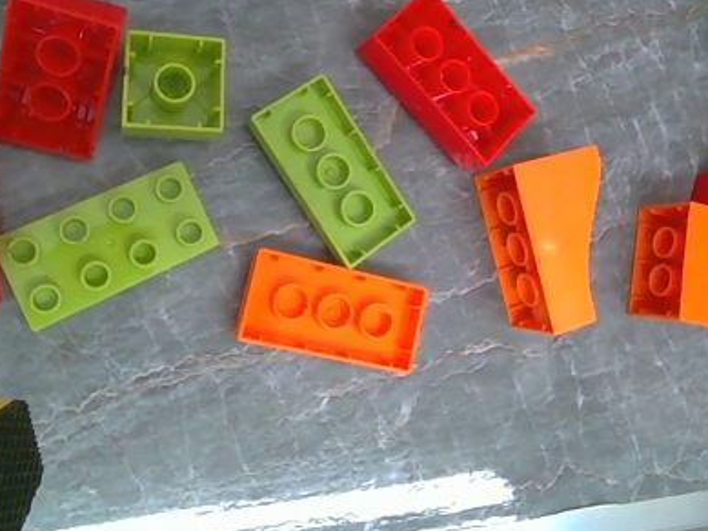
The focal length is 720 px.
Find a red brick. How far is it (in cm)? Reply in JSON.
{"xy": [446, 75], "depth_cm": 27.1}
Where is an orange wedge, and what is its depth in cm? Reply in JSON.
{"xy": [541, 235], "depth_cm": 25.9}
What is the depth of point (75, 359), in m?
0.231
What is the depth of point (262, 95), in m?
0.263
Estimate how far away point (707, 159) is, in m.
0.331
